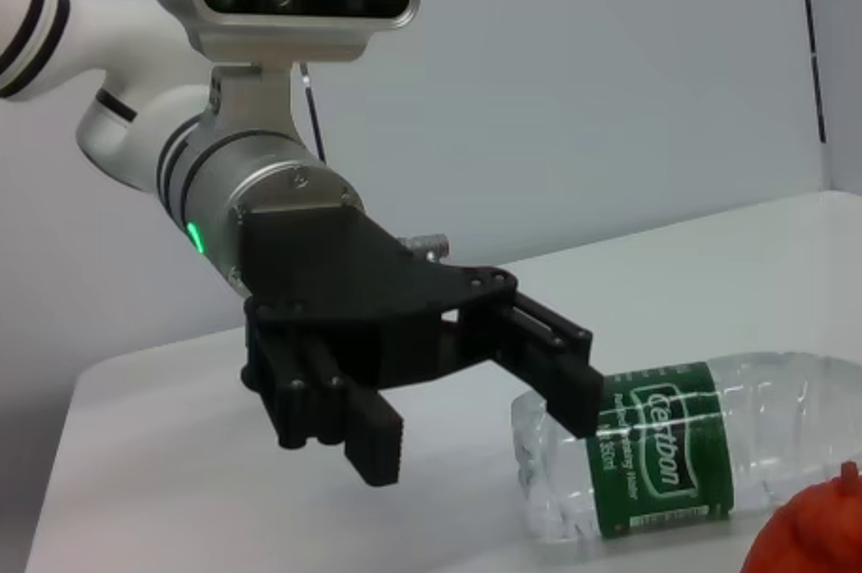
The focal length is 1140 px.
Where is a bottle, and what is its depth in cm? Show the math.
Location: (717, 438)
Opposite edges: (724, 356), (751, 512)
Size in the image = √((751 − 724)² + (512 − 356)²) = 158 px
Real size ≈ 6.1 cm
Distance = focal length × real size ÷ size in the image = 1140 × 6.1 ÷ 158 = 44.0 cm
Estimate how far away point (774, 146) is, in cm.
94.7
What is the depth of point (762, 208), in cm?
94.3
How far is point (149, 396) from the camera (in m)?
0.714
